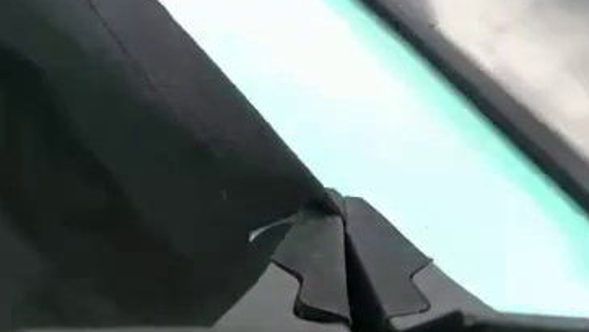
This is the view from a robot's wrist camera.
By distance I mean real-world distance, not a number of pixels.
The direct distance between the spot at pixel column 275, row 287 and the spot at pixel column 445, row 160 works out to 31cm.
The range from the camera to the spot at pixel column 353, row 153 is 34cm.
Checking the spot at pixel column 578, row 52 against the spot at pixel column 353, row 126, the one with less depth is the spot at pixel column 353, row 126.
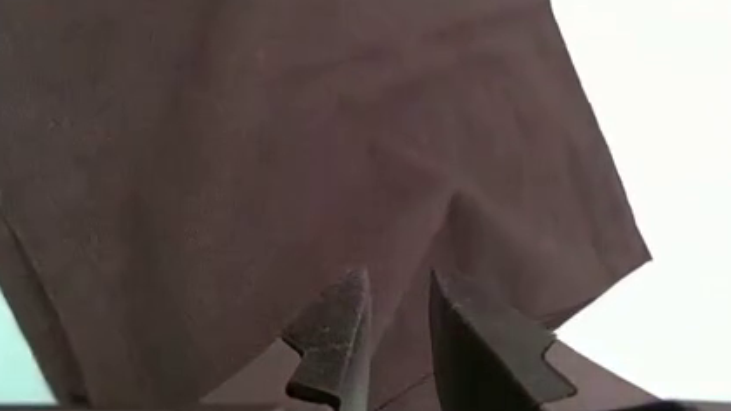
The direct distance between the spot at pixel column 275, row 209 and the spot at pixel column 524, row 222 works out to 10cm.
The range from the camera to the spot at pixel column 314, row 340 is 7cm.
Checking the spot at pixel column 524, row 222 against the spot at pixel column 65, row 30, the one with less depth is the spot at pixel column 65, row 30.
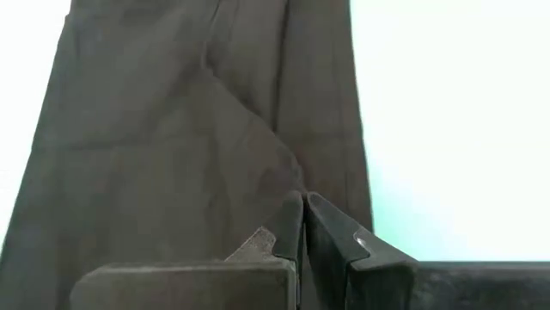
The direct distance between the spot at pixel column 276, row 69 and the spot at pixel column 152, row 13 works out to 12cm.
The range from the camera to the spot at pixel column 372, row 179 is 18cm.
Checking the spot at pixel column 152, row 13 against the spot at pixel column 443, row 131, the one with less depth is the spot at pixel column 443, row 131.
